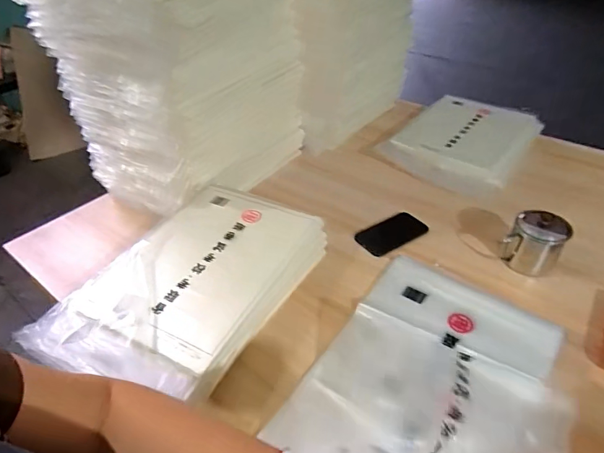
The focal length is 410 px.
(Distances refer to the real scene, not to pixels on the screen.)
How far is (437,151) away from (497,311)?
1.639 ft

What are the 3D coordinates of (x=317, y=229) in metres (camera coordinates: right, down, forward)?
(0.027, 0.006, 0.782)

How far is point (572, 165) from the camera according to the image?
1.054 meters

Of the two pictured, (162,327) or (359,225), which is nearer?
(162,327)

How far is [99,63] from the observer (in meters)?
0.679

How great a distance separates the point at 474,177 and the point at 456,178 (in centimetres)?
4.2

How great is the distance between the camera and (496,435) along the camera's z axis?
0.495 metres

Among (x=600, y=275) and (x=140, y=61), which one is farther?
(x=600, y=275)

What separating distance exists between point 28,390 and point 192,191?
0.599 meters

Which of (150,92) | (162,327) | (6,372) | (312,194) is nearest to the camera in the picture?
(6,372)

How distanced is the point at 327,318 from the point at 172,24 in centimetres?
53.8

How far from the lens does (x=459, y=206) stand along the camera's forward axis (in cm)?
97.6

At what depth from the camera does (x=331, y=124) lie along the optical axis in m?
1.155

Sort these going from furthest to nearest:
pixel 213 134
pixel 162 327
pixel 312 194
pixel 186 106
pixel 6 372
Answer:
pixel 312 194 > pixel 213 134 > pixel 186 106 > pixel 162 327 > pixel 6 372

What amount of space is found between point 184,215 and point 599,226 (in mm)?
847

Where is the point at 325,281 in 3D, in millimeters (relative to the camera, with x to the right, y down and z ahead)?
(42, 104, 781)

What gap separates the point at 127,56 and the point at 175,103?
110 millimetres

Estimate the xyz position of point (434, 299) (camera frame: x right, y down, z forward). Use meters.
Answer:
(0.234, 0.129, 0.755)

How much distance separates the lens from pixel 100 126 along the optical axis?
2.597 ft

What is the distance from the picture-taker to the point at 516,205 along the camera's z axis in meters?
0.948

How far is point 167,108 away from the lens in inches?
27.26

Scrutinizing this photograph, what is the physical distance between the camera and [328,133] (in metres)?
1.172

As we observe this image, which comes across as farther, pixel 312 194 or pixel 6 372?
pixel 312 194
